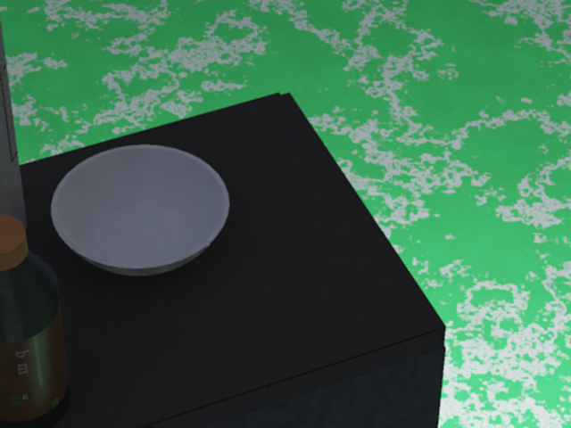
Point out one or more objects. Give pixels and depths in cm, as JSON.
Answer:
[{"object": "bowl", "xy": [140, 209], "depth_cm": 121.1}]

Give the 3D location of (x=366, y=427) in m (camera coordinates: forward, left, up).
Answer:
(1.155, -0.050, -0.131)

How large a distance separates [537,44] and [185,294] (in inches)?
45.77

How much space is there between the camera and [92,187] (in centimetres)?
120.6

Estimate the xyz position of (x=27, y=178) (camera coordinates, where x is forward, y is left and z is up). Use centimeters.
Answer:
(123.7, 17.0, 2.3)

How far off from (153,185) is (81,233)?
0.061 metres

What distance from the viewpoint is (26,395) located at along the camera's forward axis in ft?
3.468

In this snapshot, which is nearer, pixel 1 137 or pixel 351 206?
pixel 1 137

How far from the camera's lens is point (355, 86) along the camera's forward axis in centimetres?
218.1

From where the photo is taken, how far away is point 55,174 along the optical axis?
124.0 cm

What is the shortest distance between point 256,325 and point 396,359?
0.291ft

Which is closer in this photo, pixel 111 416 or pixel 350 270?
pixel 111 416

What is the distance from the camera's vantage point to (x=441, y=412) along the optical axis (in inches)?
72.14

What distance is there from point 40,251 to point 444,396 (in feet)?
2.440

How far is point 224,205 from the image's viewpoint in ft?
3.853

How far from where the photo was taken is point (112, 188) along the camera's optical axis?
3.979ft

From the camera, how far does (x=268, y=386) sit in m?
1.113

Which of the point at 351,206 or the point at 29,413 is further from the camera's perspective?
the point at 351,206
